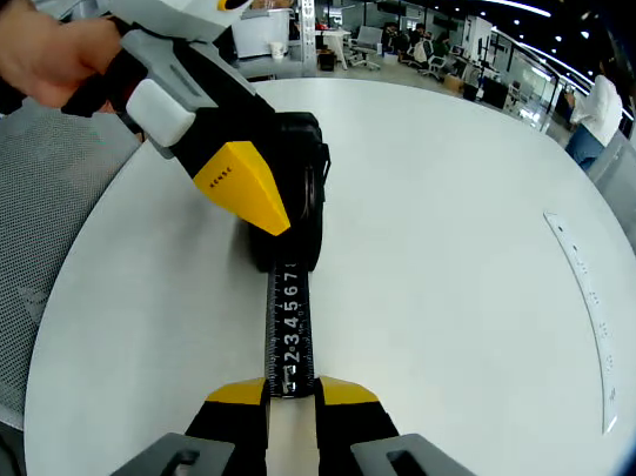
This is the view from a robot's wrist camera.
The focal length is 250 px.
Relative to the camera, the black tape measure located at x=289, y=360 sits at a depth of 0.115 m.
Width-wise, the black tape measure located at x=289, y=360 comes in at 0.023 m.
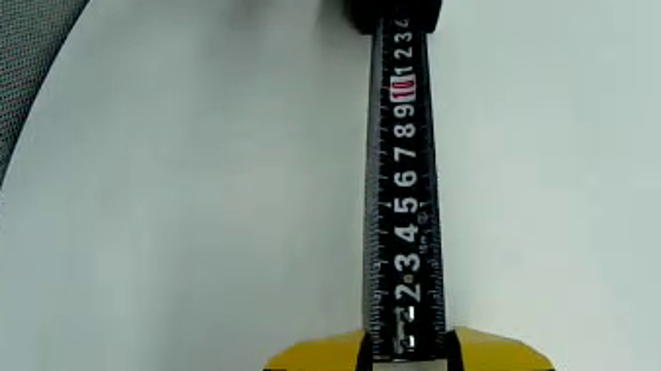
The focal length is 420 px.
Relative to the camera, the tape measure located at x=405, y=301 sits at a depth of 0.116 m.
Width-wise, the tape measure located at x=405, y=301 comes in at 0.023 m.
